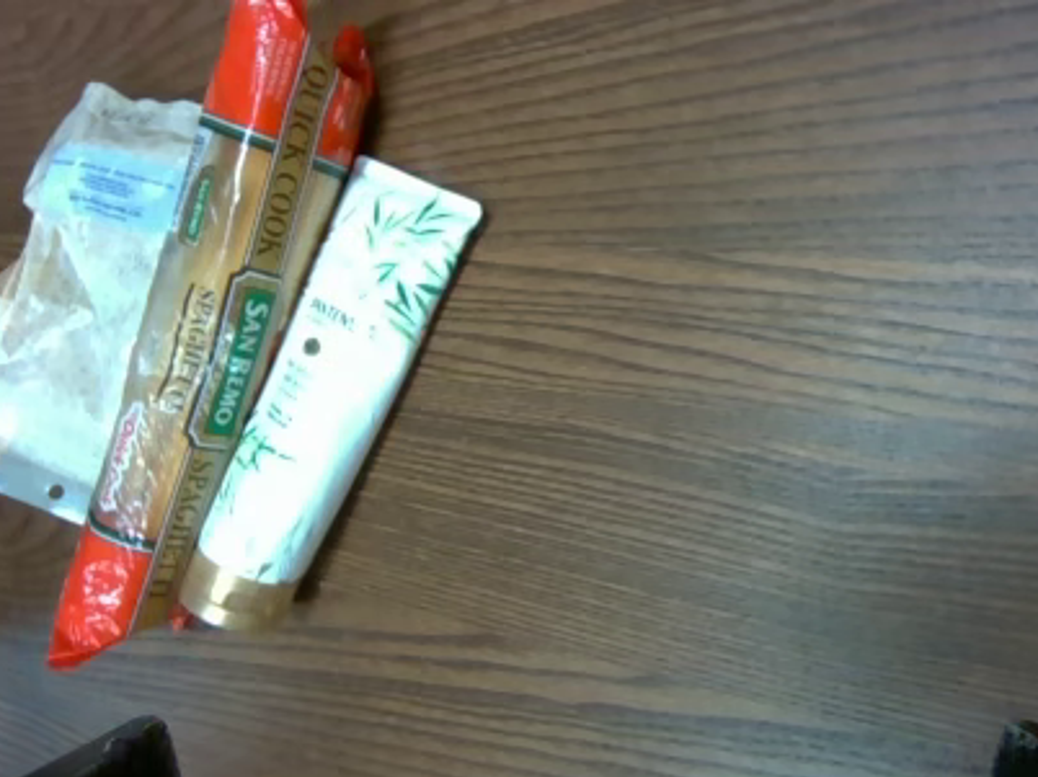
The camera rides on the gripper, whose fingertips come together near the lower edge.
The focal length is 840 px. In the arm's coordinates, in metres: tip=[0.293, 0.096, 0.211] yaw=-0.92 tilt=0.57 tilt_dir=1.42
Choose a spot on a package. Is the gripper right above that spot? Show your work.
Package: pixel (14, 416)
Where the gripper would land: (835, 541)
Gap right in the picture ~ -0.406 m
Gap up in the picture ~ 0.046 m
Picture right, in the arm's axes = (cos(yaw), sin(yaw)) = (cos(-0.92), sin(-0.92)) = (0.606, -0.796)
Picture up, in the arm's axes = (-sin(yaw), cos(yaw)) = (0.796, 0.606)
Move = gap right * picture right + gap up * picture up = -0.406 * (0.606, -0.796) + 0.046 * (0.796, 0.606) = (-0.209, 0.351) m
Goal = tip + move = (0.293, 0.096) + (-0.209, 0.351) = (0.084, 0.447) m
Distance to move = sqrt((-0.209)**2 + 0.351**2) = 0.409 m
Lined up (within 0.02 m)? 0.409 >= 0.02, so no
